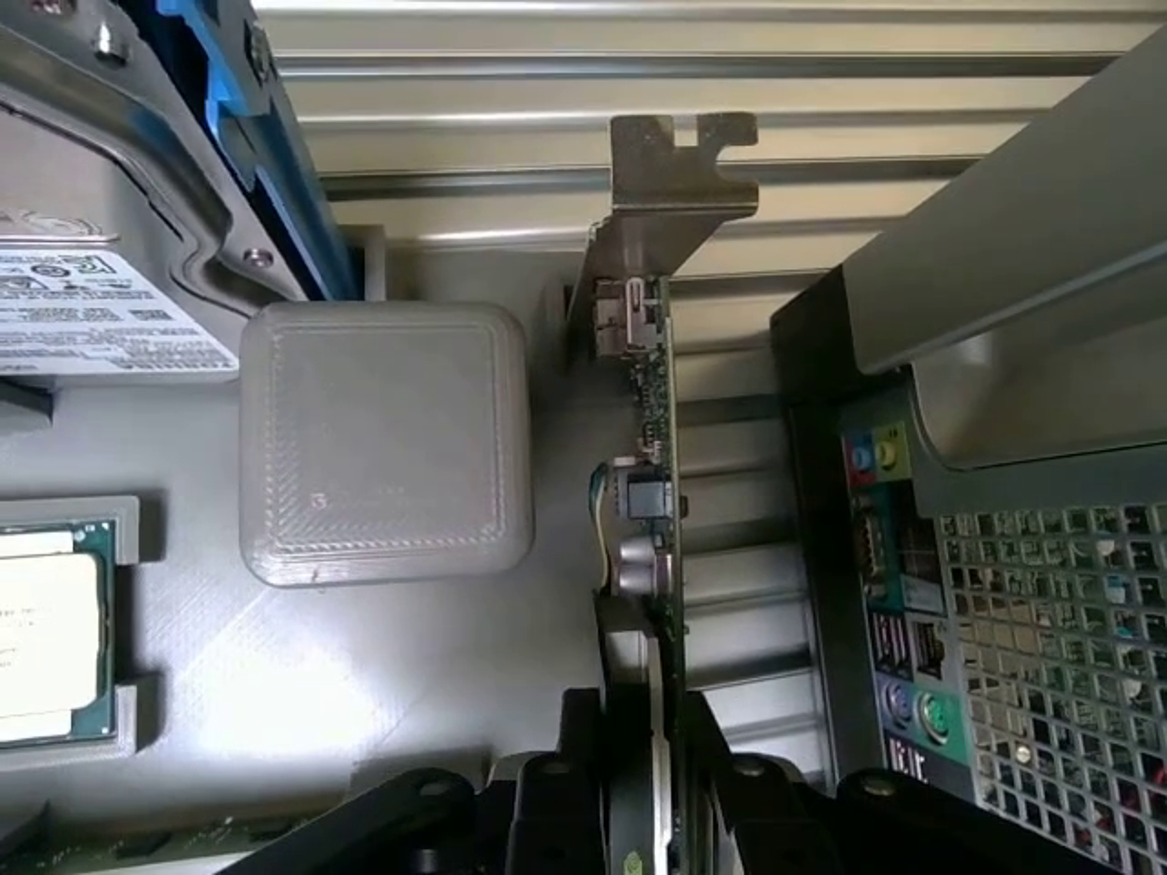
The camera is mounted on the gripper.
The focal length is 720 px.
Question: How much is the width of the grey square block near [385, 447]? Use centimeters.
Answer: 2.8

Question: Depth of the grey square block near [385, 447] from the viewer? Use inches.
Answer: 2.8

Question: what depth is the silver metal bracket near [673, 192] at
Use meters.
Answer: 0.102

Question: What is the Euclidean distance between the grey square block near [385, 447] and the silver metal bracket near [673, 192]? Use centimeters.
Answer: 5.8

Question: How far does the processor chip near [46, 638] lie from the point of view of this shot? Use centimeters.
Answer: 17.4

